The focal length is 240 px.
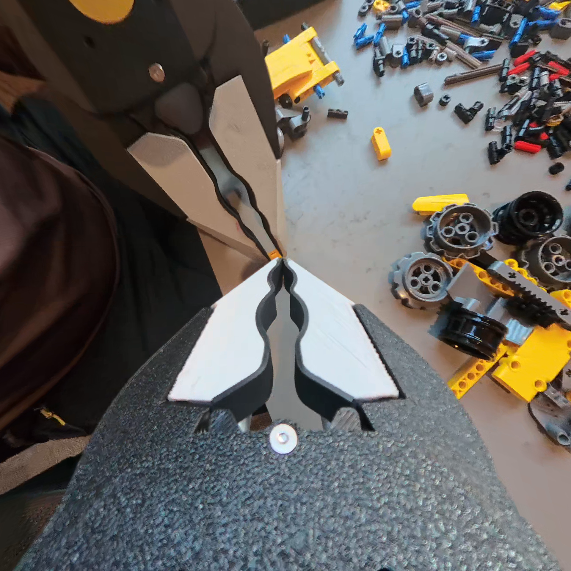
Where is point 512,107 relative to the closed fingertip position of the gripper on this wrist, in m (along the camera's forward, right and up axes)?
(0.027, 0.171, 0.120)

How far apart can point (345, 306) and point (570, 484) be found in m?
0.199

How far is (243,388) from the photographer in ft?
0.218

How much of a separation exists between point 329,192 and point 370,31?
5.77 inches

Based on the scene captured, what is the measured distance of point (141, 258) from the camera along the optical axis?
30.7 cm

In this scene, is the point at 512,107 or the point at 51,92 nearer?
the point at 51,92

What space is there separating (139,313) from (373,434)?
290 millimetres

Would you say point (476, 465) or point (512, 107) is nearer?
point (476, 465)

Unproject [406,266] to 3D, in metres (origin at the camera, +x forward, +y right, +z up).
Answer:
(0.160, 0.081, 0.013)

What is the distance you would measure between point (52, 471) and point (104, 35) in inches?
18.23

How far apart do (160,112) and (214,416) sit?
0.431ft

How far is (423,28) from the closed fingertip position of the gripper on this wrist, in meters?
0.228

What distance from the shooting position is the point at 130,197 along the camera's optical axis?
34.2 centimetres

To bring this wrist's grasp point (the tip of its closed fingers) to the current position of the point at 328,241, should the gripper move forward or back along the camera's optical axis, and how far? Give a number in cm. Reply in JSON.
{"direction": "forward", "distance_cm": 2.7}

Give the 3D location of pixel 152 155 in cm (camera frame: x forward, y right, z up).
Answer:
(11.6, -6.5, 6.3)

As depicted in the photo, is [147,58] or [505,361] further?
[505,361]

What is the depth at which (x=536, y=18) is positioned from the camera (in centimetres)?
18.8

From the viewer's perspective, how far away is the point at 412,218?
17.8 centimetres

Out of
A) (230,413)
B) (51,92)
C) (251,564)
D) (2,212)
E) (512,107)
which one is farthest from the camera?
(2,212)

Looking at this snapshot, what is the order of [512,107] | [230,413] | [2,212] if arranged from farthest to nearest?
[2,212] > [512,107] > [230,413]

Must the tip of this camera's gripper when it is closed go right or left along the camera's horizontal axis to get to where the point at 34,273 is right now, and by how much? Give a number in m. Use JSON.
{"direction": "left", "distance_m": 0.227}

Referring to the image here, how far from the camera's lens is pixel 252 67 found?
11.1cm

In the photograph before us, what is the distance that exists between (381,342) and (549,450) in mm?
176

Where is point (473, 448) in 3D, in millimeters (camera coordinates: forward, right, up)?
(54, 42, -37)

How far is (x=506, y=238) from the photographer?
6.56 inches

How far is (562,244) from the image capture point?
0.525ft

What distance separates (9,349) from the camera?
0.205 m
